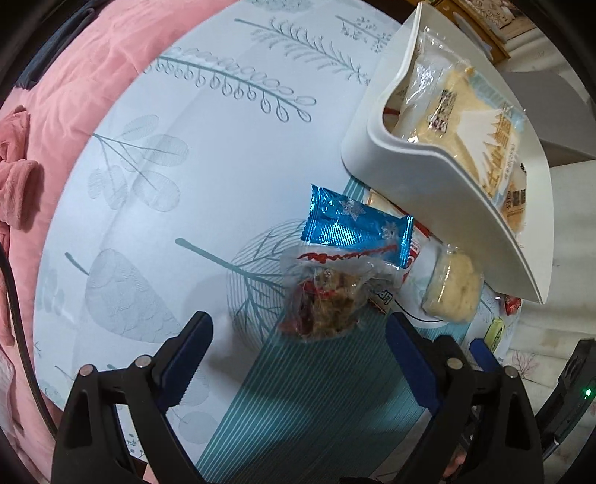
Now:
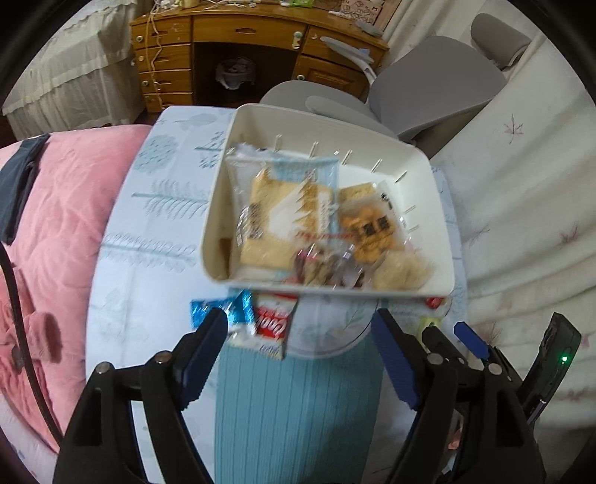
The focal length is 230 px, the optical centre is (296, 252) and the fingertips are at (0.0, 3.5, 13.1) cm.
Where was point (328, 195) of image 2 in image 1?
[517, 141]
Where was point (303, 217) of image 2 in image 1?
[493, 146]
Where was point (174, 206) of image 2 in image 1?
[298, 48]
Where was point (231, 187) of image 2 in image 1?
[416, 63]
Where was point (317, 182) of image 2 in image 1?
[511, 121]
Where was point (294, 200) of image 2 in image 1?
[489, 120]
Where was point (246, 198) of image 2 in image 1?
[434, 81]
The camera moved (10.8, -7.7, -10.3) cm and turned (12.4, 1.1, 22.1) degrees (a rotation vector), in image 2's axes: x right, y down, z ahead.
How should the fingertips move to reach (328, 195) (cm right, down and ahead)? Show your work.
In image 1: (517, 141)
Lens distortion: too large to triangulate
Depth by eye ≈ 25.7 cm
Right of the camera ≈ 3.7 cm
Down from the camera ≈ -6.6 cm
From the fingertips = (right, down, depth) - fingertips = (3.7, -6.6, 25.7) - (0.0, 3.5, 13.1) = (3.7, -10.1, 12.6) cm
Would closing now pinch that exact spot? no
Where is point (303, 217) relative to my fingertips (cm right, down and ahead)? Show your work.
In image 1: (493, 146)
Lens distortion: too large to triangulate
Depth by eye ≈ 25.4 cm
Right of the camera = (x - centre x) × depth / focal length = (303 - 296) × 25.4 / 230 = 0.8 cm
Down from the camera = (y - centre y) × depth / focal length = (217 - 252) × 25.4 / 230 = -3.9 cm
From the fingertips = (right, down, depth) - fingertips = (0.8, -3.9, 25.4) - (0.0, 3.5, 13.1) = (0.8, -7.4, 12.3) cm
Would closing now pinch that exact spot? no
